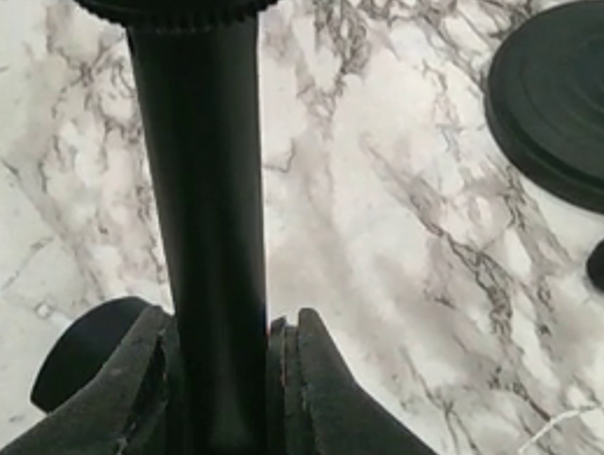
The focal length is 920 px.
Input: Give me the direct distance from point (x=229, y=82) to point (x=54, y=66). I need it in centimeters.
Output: The straight-line distance between point (x=229, y=82) and point (x=54, y=66) is 33.9 cm.
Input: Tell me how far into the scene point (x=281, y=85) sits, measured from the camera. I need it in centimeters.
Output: Measured from the camera, point (x=281, y=85) is 39.5 cm away.
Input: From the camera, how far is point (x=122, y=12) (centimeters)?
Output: From where the picture was taken, point (x=122, y=12) is about 7.4 cm away.
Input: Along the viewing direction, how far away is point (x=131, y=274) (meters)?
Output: Seen from the camera, point (x=131, y=274) lies at a depth of 0.338 m.
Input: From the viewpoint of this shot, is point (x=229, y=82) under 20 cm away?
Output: yes
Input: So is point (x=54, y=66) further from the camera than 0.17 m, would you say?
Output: yes
